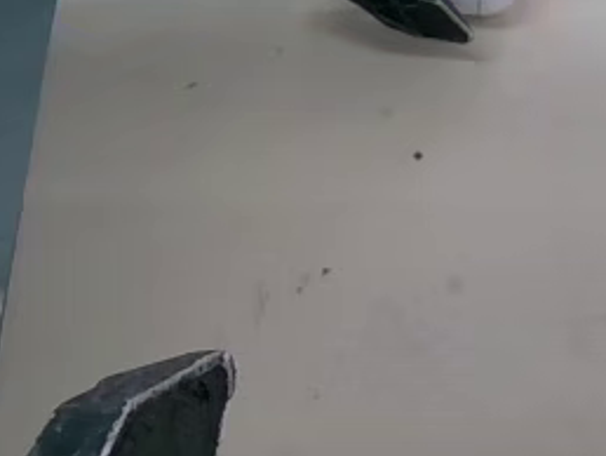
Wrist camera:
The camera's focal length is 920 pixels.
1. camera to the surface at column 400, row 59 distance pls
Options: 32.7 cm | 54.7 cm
32.7 cm
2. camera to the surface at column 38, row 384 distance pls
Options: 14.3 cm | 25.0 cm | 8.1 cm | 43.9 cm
25.0 cm
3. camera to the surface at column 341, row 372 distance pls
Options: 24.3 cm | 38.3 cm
24.3 cm
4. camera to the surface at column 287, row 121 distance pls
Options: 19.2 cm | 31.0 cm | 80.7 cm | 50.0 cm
31.0 cm
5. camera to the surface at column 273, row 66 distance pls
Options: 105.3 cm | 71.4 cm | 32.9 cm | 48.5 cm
32.9 cm
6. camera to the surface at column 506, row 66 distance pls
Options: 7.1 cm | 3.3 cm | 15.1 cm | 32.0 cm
32.0 cm
